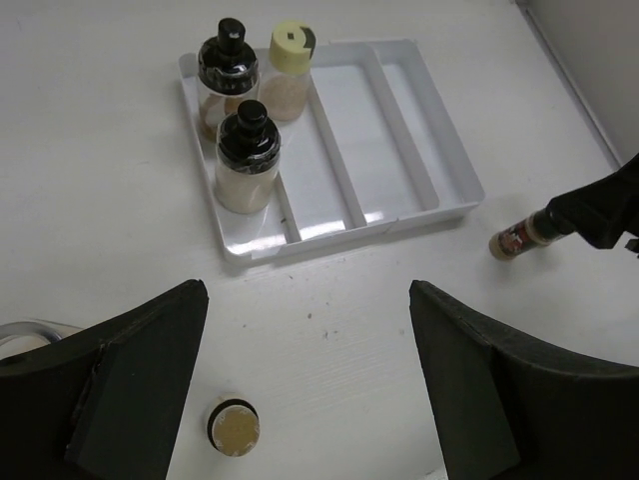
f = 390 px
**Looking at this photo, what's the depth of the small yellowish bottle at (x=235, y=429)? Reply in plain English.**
Around 23 centimetres.

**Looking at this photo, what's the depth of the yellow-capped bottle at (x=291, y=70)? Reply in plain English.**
Around 42 centimetres.

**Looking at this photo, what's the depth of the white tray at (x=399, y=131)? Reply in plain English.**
Around 53 centimetres.

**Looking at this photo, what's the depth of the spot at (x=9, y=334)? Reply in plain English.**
Around 26 centimetres.

